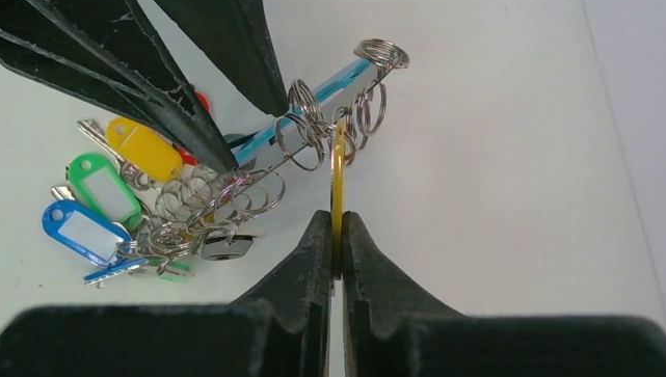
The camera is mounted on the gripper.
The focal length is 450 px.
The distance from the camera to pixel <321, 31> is 350 mm.
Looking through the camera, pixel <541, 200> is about 481 mm away.
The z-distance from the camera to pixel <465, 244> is 413 mm.
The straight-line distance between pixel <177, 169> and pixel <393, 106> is 191 mm.
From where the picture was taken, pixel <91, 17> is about 98 mm away.
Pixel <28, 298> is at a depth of 238 mm.
